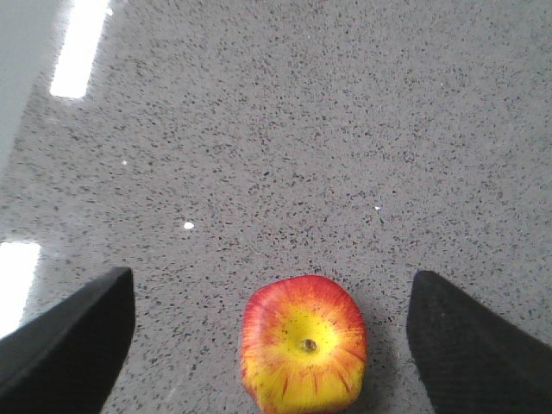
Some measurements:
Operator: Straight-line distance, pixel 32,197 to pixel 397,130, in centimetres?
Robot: 28.4
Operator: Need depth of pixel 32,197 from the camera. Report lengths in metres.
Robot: 0.299
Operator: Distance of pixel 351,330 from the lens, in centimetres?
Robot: 21.8
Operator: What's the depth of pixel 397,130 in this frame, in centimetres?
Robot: 35.7
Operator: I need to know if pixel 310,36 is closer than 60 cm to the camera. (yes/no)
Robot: Yes
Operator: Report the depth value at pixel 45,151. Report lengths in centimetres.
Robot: 31.6
